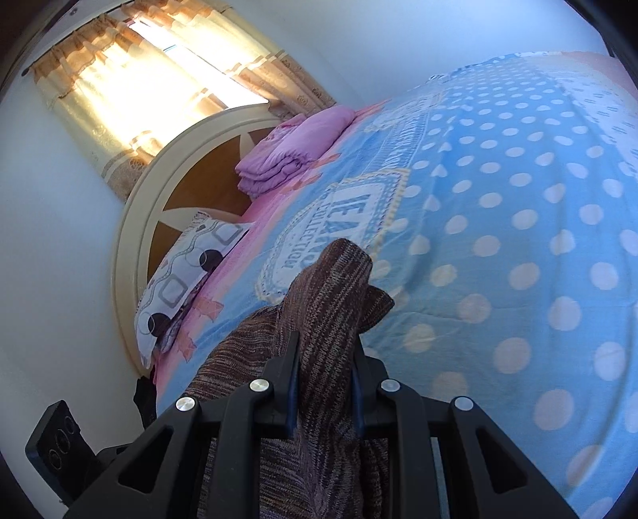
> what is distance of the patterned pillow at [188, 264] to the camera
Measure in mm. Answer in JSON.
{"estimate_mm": 710}
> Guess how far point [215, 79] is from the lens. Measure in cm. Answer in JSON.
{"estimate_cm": 96.2}
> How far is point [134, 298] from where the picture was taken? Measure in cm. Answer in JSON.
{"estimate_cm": 85.1}
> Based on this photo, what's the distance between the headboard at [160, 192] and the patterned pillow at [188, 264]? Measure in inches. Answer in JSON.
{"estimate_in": 19.4}
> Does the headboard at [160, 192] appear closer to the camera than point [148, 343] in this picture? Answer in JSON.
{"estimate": false}
